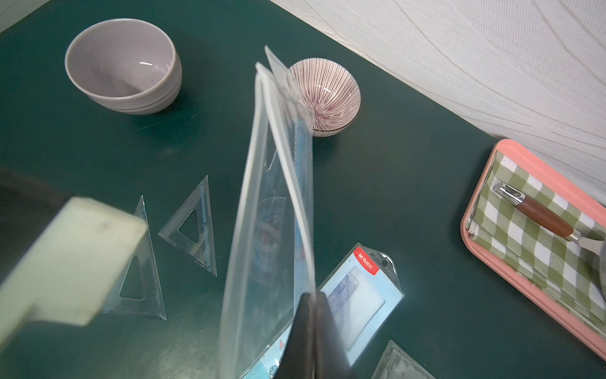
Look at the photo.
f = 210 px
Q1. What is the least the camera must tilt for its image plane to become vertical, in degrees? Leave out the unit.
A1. 71

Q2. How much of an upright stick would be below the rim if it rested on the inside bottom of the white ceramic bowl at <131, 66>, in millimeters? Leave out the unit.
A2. 58

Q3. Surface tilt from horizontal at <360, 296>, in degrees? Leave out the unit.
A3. 3

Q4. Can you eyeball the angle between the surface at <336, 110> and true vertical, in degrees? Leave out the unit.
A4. 45

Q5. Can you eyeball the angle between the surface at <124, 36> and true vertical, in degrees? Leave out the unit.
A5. 26

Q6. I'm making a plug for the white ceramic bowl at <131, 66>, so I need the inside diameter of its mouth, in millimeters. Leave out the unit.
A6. 103

